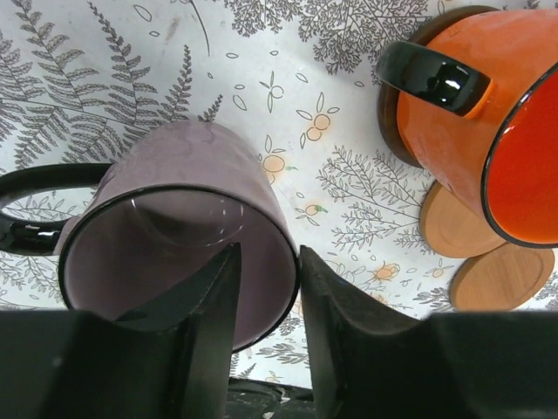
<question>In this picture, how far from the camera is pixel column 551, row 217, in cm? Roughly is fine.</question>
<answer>About 15 cm from the camera.</answer>
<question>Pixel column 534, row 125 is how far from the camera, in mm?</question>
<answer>185 mm from the camera.</answer>
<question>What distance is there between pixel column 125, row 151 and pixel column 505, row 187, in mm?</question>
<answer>The distance is about 201 mm.</answer>
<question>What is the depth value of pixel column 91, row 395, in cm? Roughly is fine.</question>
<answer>3 cm.</answer>
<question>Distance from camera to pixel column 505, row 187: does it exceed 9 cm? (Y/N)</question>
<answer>Y</answer>
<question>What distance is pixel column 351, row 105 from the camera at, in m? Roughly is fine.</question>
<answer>0.19 m, roughly.</answer>
